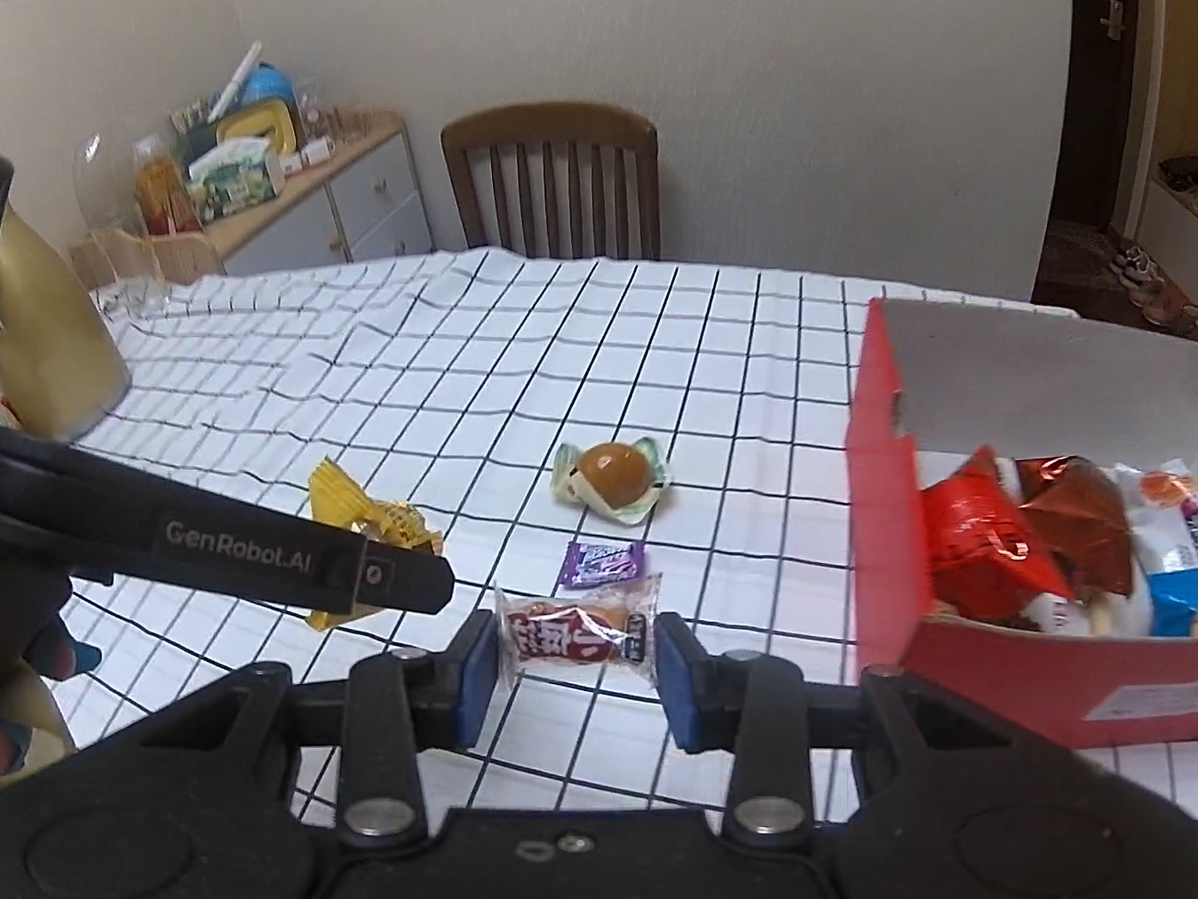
Prompt: Copying the photo's arrangement of the gold flask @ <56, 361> and the round brown pastry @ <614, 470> onto a shelf, which side would the round brown pastry occupy, right or left?
Response: right

Prompt: With pixel rows counted downward from the top edge, which has the larger row number, the gold flask or the yellow packet @ <337, 502>?
Response: the yellow packet

Prompt: If you kept only the pixel columns with index above width / 2, would the gold flask still be visible?
Response: no

Prompt: An instruction says 'move ___ from the yellow packet @ <337, 502> to reach the purple candy @ <593, 562>' in the camera's view. Which word would make it wrong, left or right?
Response: left

Prompt: A pointer held at the yellow packet @ <337, 502> should indicate the purple candy @ <593, 562>. Which way in the image does it aim horizontally, left or right?
Response: right

Prompt: Would a stick that only spans the distance from the camera to the yellow packet @ <337, 502> be long enough to touch the gold flask from the camera?
Response: no

